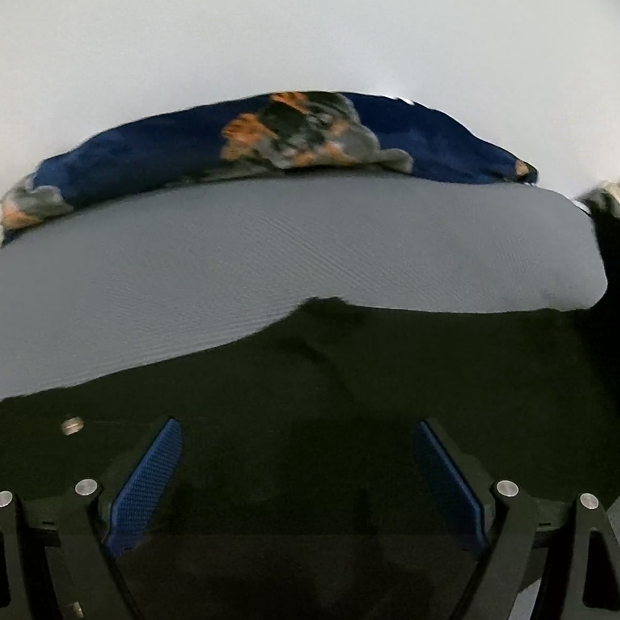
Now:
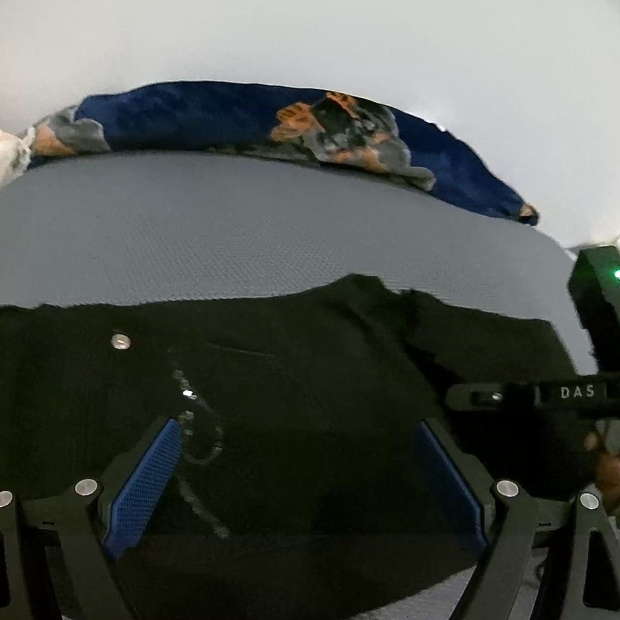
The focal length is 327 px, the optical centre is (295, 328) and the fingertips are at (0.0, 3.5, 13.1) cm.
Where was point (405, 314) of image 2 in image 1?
[376, 332]
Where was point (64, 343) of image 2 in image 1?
[27, 430]
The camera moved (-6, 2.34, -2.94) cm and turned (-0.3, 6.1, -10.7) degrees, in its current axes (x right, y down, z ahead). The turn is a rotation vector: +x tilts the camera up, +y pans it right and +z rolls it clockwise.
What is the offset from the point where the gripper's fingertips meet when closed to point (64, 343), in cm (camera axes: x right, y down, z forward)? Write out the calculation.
In image 1: (27, 430)
Lens distortion: too large to triangulate
Depth by eye ≈ 16.7 cm
Right of the camera ≈ -14.5 cm
Down from the camera ≈ 0.9 cm
From the fingertips = (right, down, depth) - fingertips = (-14.5, 0.9, 16.7) - (0.0, 3.5, 13.1) = (-14.5, -2.6, 3.6) cm
Would closing now pinch that exact spot? no
